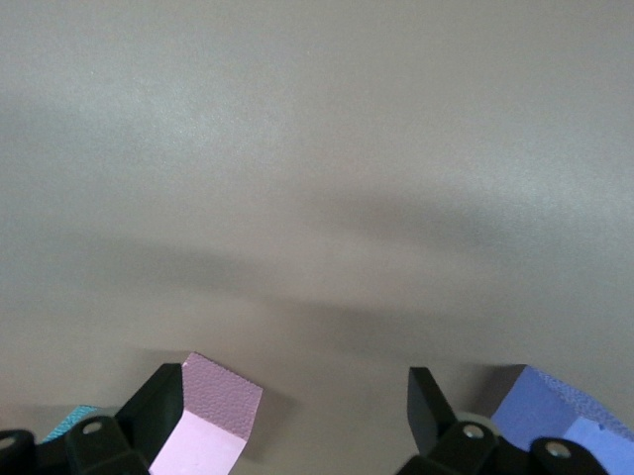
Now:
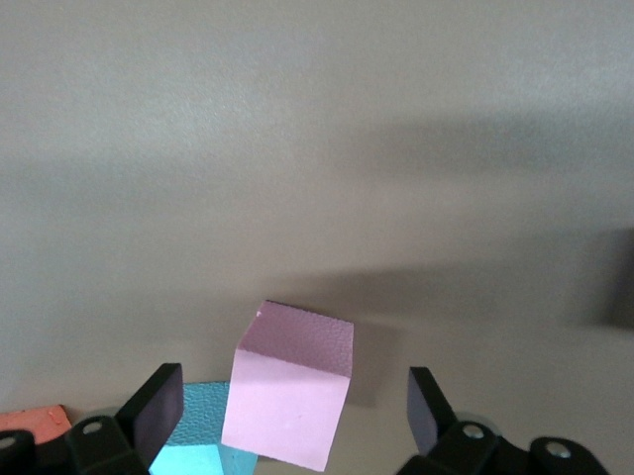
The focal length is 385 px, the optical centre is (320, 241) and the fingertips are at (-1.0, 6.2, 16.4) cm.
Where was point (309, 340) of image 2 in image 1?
[222, 399]
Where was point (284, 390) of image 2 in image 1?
[188, 440]
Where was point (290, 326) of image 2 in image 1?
[210, 381]
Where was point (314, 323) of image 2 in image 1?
[230, 382]
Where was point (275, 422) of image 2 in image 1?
[174, 465]
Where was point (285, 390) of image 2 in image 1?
[190, 440]
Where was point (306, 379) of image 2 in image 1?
[210, 435]
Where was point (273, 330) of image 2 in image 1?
[195, 382]
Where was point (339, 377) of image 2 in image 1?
[238, 439]
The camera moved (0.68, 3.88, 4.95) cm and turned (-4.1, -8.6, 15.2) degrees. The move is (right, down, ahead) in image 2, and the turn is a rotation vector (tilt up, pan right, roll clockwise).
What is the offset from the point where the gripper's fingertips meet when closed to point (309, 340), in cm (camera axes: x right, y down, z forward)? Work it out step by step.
In image 1: (222, 399)
Lens distortion: small
Without the rotation = (222, 399) rotated by (4.1, 8.6, -15.2) degrees = (322, 377)
Disparity in y = 377 - 340 = 37 px
Pixels from centre = 377 - 241 = 136 px
Depth = (focal length × move down - pixels from centre × move ahead) / disparity = (385 × 3.88 - 136 × 4.95) / 37 = (1493.8 - 673.2) / 37 = 820.6 / 37 = 22.2 cm
Right of the camera = (x - centre x) × depth / focal length = (309 - 320) × 22.2 / 385 = -0.6 cm
Down from the camera = (y - centre y) × depth / focal length = (340 - 241) × 22.2 / 385 = 5.7 cm
Offset = (right, down, depth) - fingertips = (-0.6, 5.7, 22.2) - (-1.0, 6.2, 16.4) = (0.4, -0.5, 5.8) cm
Between the fingers? no
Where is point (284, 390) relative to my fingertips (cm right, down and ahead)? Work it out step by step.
In image 1: (188, 440)
Lens distortion: small
Without the rotation = (188, 440) rotated by (4.1, 8.6, -15.2) degrees = (302, 420)
Disparity in y = 420 - 390 = 30 px
Pixels from centre = 420 - 241 = 179 px
Depth = (focal length × move down - pixels from centre × move ahead) / disparity = (385 × 3.88 - 179 × 4.95) / 30 = (1493.8 - 886.05) / 30 = 607.75 / 30 = 20.3 cm
Right of the camera = (x - centre x) × depth / focal length = (284 - 320) × 20.3 / 385 = -1.9 cm
Down from the camera = (y - centre y) × depth / focal length = (390 - 241) × 20.3 / 385 = 7.9 cm
Offset = (right, down, depth) - fingertips = (-1.9, 7.9, 20.3) - (-1.0, 6.2, 16.4) = (-0.9, 1.7, 3.9) cm
Between the fingers? no
